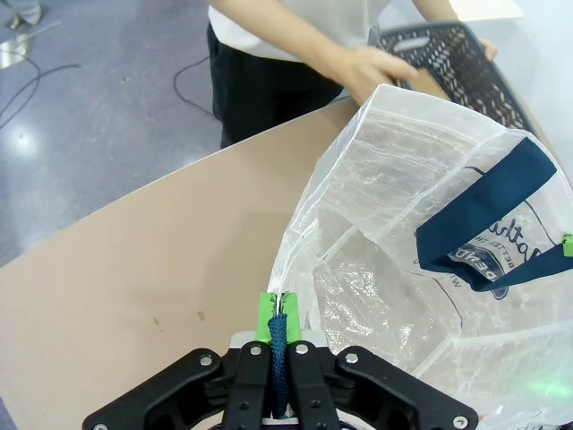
Along the viewing axis, the spot at (x=176, y=151) lies beyond the spot at (x=42, y=290) by one hundred one centimetres.
Along the viewing axis, the spot at (x=491, y=104) lies beyond the spot at (x=548, y=159) by twenty-two centimetres.
Along the viewing axis, the spot at (x=156, y=54) lies beyond the spot at (x=284, y=129) by one hundred three centimetres.
From the viewpoint of this photo, the spot at (x=288, y=45) is thirty-eight centimetres away.
The spot at (x=176, y=151) lies at a distance from the spot at (x=288, y=45) of about one hundred ten centimetres.
